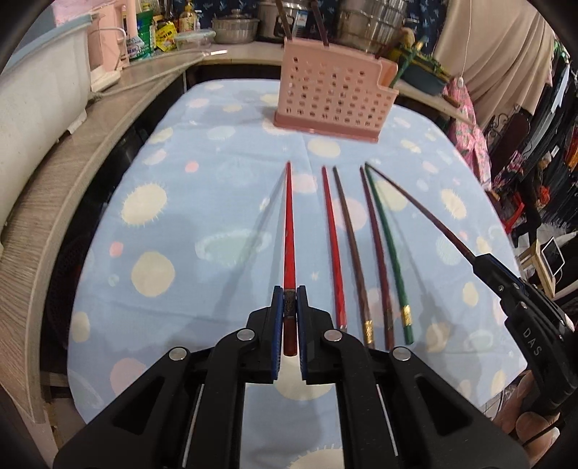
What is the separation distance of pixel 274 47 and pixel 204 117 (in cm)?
56.9

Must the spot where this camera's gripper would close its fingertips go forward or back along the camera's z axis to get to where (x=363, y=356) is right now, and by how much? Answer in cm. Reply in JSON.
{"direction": "back", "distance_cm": 6.8}

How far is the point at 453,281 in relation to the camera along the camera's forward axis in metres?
0.223

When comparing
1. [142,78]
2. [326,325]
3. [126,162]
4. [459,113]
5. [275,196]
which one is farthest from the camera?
[459,113]

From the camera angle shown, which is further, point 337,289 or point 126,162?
point 126,162

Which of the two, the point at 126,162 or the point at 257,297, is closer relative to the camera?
the point at 257,297

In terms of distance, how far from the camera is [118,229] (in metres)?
0.198

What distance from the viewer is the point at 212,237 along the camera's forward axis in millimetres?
213

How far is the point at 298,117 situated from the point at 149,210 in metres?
0.255

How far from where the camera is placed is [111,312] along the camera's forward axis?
152mm

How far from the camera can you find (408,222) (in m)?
0.261

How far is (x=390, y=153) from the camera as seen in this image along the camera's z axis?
34.0cm

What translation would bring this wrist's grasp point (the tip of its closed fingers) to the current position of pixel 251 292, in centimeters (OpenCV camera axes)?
(-3.3, 1.7, 6.0)

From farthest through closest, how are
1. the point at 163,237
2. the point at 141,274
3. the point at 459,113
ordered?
the point at 459,113
the point at 163,237
the point at 141,274

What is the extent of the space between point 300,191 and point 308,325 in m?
0.197

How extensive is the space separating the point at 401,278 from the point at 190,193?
0.255 metres

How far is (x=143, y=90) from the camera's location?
267 mm

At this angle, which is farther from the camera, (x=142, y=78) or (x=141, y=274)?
(x=142, y=78)

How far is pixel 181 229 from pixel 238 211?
2.53 inches

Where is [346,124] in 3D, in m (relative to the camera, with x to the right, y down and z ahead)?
(0.093, -0.179, 0.322)

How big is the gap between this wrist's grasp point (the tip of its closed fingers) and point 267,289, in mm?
68

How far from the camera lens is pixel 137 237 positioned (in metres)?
0.198

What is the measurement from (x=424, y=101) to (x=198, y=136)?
0.760m

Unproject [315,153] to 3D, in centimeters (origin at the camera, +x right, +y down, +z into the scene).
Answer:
(3.8, -11.5, 30.4)

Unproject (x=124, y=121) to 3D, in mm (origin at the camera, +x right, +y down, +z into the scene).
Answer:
(-228, -156, 214)

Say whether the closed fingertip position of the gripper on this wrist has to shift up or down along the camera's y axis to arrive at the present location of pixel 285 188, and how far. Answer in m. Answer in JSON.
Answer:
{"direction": "up", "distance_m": 0.089}

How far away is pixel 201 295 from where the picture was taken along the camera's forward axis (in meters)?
0.181
